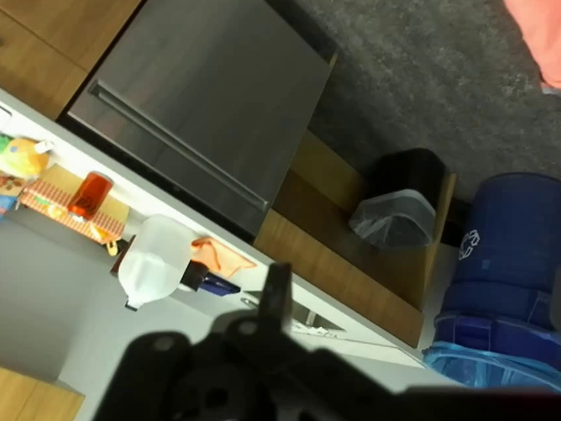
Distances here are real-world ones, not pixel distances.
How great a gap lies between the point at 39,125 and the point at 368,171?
1.825 m

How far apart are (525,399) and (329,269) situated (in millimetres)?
1689

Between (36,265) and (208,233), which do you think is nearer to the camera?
(208,233)

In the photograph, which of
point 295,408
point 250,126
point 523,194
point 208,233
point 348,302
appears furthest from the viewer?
point 523,194

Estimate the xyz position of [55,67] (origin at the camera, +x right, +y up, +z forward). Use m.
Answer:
(-0.578, 0.370, 1.317)

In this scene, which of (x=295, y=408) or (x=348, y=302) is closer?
(x=295, y=408)

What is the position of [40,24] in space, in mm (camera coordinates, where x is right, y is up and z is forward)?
(-612, 477, 1313)

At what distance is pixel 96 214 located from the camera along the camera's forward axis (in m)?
1.464

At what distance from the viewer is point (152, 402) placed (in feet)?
0.299

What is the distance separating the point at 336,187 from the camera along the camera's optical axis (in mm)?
2590

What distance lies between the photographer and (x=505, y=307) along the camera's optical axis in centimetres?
185.7

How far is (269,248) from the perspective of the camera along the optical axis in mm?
1608

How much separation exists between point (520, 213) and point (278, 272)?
2.240m

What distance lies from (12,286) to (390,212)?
152.8cm

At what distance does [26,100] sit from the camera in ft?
4.137

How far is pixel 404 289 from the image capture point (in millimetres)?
2251

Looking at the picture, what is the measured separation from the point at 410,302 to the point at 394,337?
11.22 inches

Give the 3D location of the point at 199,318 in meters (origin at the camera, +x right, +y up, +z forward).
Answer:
(-0.353, -0.479, 2.161)

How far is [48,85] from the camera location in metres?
1.298

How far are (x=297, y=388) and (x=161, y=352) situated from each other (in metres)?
0.034

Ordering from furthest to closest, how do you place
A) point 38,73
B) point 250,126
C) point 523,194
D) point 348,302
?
1. point 523,194
2. point 348,302
3. point 250,126
4. point 38,73

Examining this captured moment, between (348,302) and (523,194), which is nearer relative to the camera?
(348,302)

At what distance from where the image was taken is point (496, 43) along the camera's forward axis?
1.649 m
